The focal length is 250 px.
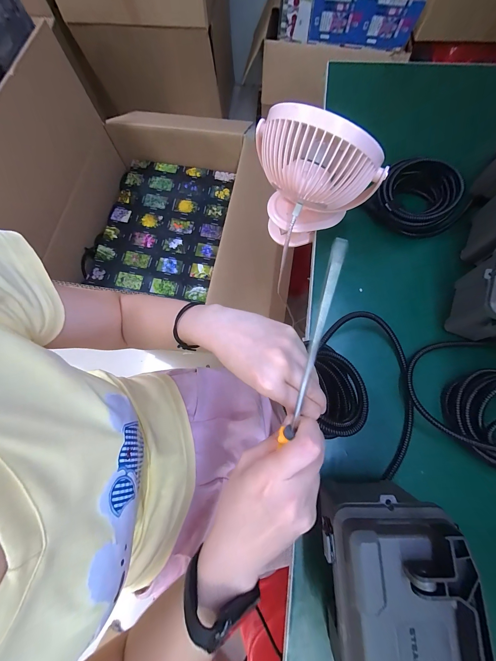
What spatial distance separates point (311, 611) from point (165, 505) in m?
0.20

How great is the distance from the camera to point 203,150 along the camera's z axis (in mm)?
786

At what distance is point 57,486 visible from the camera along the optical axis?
169 mm

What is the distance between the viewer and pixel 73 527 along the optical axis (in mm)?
174

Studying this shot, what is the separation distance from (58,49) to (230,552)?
1.04 m

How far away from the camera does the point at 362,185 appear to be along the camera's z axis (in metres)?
0.31

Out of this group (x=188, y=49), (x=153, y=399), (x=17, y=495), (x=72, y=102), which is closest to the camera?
(x=17, y=495)

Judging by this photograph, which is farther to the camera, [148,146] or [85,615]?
[148,146]

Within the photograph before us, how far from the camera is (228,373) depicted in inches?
18.32

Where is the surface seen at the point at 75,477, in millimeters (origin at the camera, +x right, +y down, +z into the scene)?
(-125, 106, 182)

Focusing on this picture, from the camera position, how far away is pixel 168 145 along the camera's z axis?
31.06 inches

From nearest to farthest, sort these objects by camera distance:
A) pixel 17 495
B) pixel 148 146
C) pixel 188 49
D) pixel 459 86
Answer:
1. pixel 17 495
2. pixel 459 86
3. pixel 148 146
4. pixel 188 49

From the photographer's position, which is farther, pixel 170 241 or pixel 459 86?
pixel 170 241

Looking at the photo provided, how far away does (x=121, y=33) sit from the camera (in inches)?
40.19

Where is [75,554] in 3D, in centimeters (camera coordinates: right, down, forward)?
(-11.9, 15.4, 17.3)

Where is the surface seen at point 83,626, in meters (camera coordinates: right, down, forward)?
(-0.113, 0.203, 0.172)

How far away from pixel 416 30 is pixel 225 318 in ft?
4.55

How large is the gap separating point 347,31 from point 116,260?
1.21 meters

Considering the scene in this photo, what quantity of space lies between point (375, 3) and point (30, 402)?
146.8 cm

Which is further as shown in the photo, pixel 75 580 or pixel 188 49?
pixel 188 49

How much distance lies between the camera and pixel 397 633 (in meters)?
0.17

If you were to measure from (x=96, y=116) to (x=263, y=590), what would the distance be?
1.29m

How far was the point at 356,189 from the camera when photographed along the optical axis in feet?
1.03
